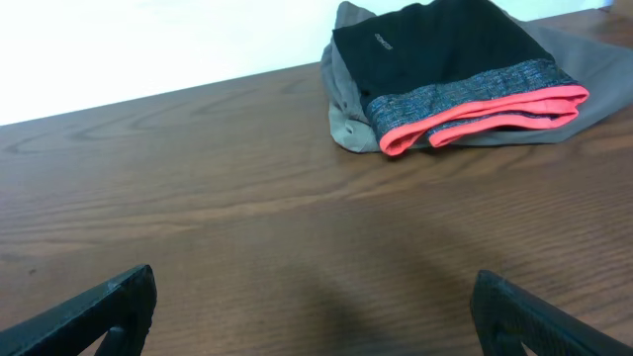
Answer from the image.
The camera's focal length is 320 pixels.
How far away does the wood grain at 317,246 sit from the point where this was shot? Measure in cm. Roughly is fine. Leave out the unit.
27
